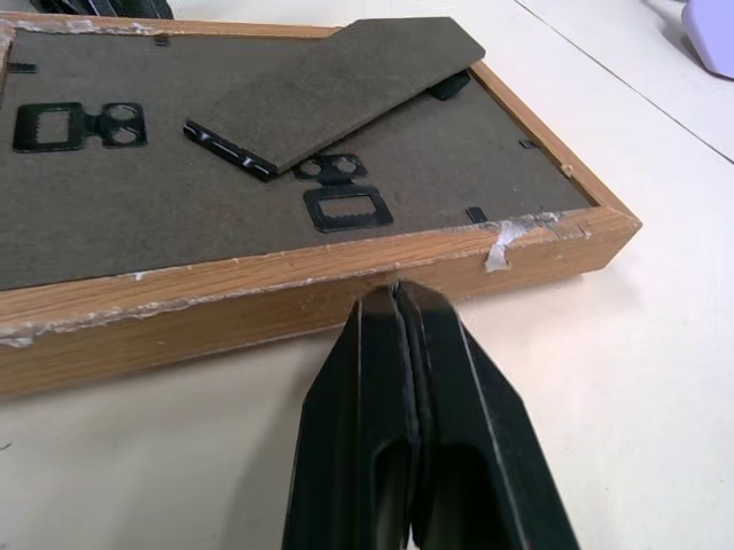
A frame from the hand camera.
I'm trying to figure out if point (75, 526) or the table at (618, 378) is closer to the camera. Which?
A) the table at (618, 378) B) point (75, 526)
B

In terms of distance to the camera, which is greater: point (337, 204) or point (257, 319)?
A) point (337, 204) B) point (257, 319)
A

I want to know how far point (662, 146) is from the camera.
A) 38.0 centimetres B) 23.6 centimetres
B

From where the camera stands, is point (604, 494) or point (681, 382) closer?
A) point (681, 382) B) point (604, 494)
B

